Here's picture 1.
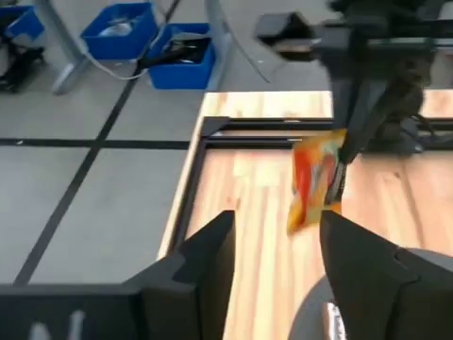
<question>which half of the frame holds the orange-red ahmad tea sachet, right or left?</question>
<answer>right</answer>
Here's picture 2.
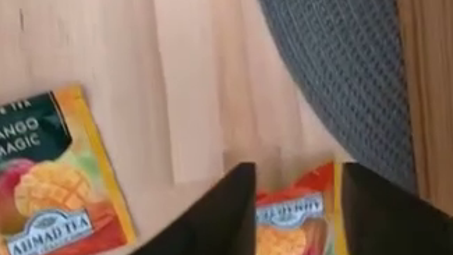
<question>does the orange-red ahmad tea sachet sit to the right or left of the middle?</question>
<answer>left</answer>
